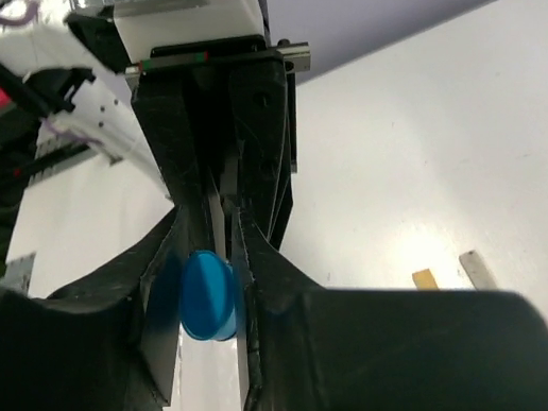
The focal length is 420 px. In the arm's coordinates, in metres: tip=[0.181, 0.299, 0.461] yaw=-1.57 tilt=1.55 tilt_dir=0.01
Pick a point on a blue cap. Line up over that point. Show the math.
Blue cap: at (208, 287)
Going straight down, the gripper lands at: (396, 405)
Gap right in the image ~ 0.005 m (measured parallel to the ground, though from here the point appears left of the landing spot)
Gap up in the image ~ -0.029 m (measured parallel to the ground, though from here the point appears above the landing spot)
Image right, in the arm's axes = (cos(yaw), sin(yaw)) = (cos(-1.57), sin(-1.57)) = (0.001, -1.000)
Image up, in the arm's axes = (-sin(yaw), cos(yaw)) = (1.000, 0.001)
Move = gap right * image right + gap up * image up = 0.005 * (0.001, -1.000) + (-0.029) * (1.000, 0.001) = (-0.029, -0.005) m
New position = tip + move = (0.181, 0.299) + (-0.029, -0.005) = (0.152, 0.294) m
Length of the move = sqrt((-0.029)**2 + (-0.005)**2) = 0.029 m
Lined up before the move (within 0.02 m)? 0.029 >= 0.02, so no
